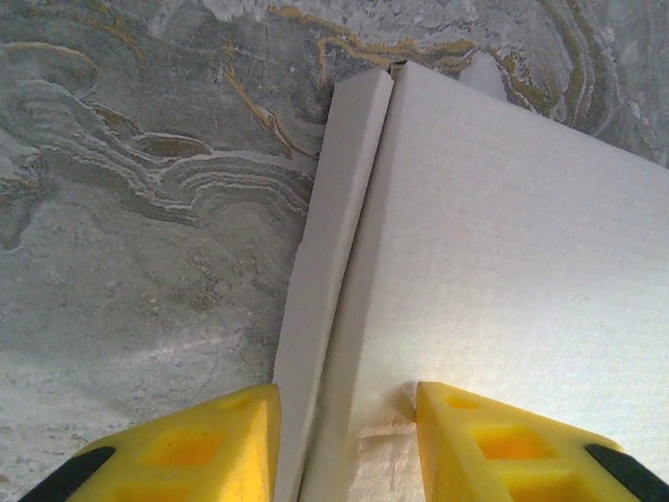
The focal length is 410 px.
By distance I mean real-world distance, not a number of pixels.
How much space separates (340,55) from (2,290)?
0.329ft

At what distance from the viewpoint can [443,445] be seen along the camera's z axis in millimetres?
67

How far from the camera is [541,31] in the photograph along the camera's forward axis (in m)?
0.131

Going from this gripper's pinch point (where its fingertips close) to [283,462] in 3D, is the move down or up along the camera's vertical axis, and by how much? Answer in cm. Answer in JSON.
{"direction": "down", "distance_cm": 2.2}

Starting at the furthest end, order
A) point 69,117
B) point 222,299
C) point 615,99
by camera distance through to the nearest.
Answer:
point 615,99 > point 222,299 > point 69,117

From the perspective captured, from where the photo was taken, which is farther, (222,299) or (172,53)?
(222,299)

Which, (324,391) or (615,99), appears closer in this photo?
(324,391)

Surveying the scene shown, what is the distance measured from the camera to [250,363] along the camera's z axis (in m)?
0.124

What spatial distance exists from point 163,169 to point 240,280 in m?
0.036

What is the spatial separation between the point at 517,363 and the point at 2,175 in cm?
13.9

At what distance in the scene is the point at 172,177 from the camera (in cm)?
10.1

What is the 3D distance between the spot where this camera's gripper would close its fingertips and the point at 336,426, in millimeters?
10

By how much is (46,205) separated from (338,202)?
0.220 feet

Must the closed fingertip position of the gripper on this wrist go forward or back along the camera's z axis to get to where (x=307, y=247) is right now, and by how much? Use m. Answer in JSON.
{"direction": "forward", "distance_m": 0.018}

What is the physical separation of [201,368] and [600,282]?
12.7 centimetres

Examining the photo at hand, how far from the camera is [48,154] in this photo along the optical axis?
0.295 feet

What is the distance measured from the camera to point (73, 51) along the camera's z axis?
0.285ft

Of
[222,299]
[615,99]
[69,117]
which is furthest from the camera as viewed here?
[615,99]

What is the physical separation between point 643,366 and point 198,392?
0.516 ft

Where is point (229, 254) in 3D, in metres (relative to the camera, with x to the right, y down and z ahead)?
(-0.030, 0.001, 0.112)

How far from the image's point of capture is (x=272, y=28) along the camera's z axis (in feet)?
0.330

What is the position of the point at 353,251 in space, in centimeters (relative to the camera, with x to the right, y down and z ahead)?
(0.3, 0.0, 9.8)

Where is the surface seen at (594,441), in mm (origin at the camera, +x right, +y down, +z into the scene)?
(40, 30, 63)

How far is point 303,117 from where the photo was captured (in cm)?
11.0

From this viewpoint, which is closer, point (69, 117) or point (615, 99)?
point (69, 117)

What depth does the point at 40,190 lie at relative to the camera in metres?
0.091

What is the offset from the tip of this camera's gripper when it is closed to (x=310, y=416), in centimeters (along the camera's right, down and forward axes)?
(-0.9, 0.7, 1.1)
